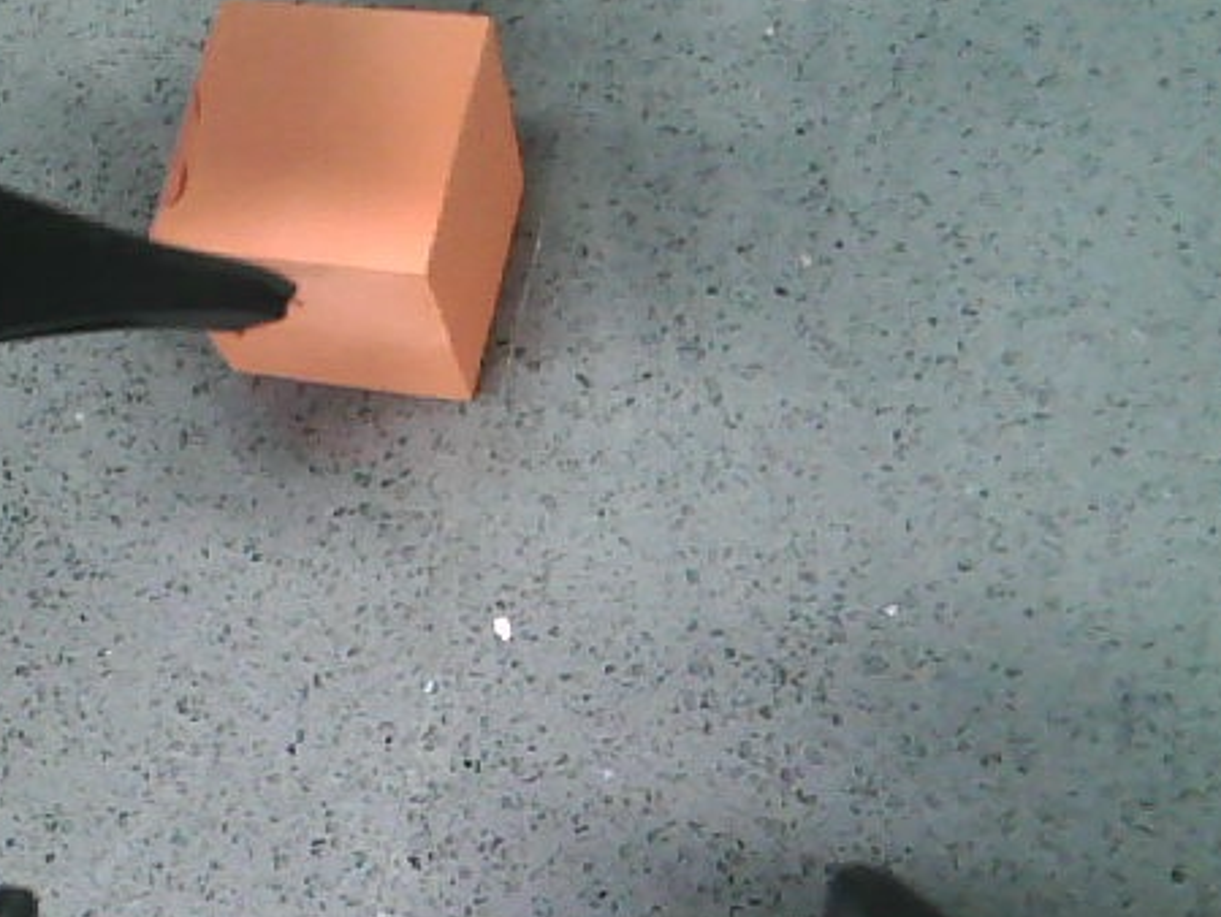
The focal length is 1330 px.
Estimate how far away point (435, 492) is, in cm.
31.4
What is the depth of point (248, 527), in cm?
32.0
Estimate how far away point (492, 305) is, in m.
0.320
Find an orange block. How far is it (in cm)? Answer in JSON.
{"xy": [348, 155], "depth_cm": 27.2}
